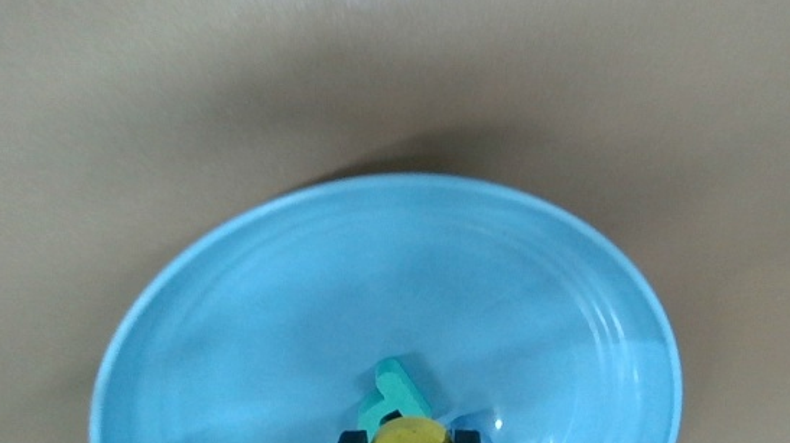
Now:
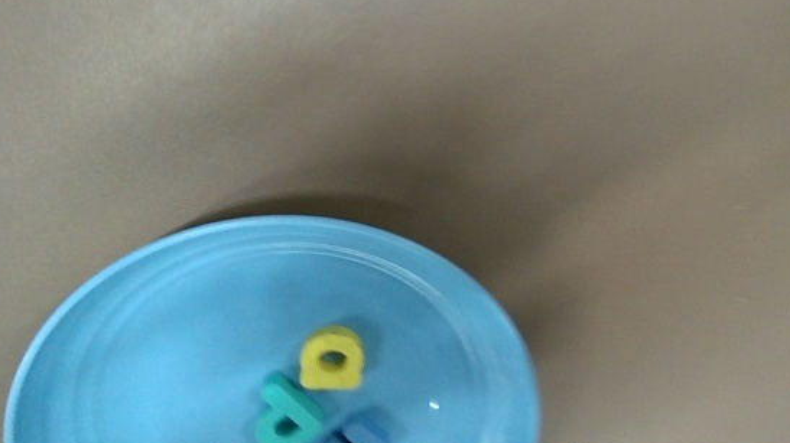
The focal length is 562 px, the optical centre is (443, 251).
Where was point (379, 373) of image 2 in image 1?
[499, 369]
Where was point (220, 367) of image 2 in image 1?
[327, 353]
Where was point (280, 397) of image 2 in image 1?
[395, 387]
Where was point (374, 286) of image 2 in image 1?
[513, 270]
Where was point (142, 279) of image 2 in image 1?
[259, 245]
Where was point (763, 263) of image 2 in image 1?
out of view
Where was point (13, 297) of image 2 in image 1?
[104, 260]
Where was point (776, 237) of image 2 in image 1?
out of view
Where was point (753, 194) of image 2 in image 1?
out of view
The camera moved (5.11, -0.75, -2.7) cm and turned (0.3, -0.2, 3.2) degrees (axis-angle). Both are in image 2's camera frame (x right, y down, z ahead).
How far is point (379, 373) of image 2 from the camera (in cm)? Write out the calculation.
In image 1: (499, 369)
Lens distortion: small
Corrected for the turn = (499, 369) rotated by (-0.3, 0.2, -3.2) degrees = (508, 369)
Shift in x = 508 - 379 = 129 px
Pixels from centre = 508 - 443 = 65 px
Depth = (focal length * move right - pixels from centre * move ahead) / shift = (562 * 5.11 - 65 * (-2.7)) / 129 = (2871.82 - (-175.5)) / 129 = 3047.32 / 129 = 23.6 cm
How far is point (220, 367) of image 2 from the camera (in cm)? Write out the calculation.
In image 1: (327, 353)
Lens distortion: small
Corrected for the turn = (327, 353) rotated by (-0.3, 0.2, -3.2) degrees = (335, 362)
Shift in x = 335 - 220 = 115 px
Pixels from centre = 335 - 443 = -108 px
Depth = (focal length * move right - pixels from centre * move ahead) / shift = (562 * 5.11 - (-108) * (-2.7)) / 115 = (2871.82 - 291.6) / 115 = 2580.22 / 115 = 22.4 cm
